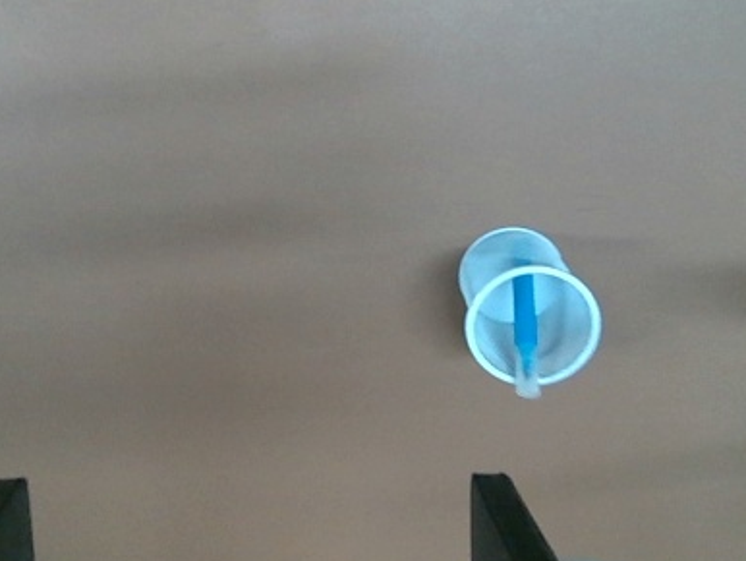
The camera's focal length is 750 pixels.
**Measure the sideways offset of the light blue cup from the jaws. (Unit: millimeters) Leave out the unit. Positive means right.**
+162

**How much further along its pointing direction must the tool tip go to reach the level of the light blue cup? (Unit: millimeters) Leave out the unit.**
354

